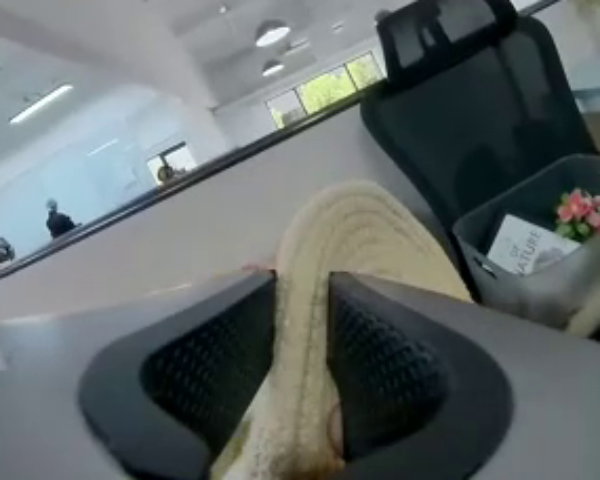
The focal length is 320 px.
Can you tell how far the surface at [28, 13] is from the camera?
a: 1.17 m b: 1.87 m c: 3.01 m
a
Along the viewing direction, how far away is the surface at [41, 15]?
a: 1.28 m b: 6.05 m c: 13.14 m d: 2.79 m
a
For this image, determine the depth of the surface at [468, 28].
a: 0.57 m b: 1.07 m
a
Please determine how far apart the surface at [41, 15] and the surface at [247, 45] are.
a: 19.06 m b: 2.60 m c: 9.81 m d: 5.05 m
d
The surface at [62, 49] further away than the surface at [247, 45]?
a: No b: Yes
a
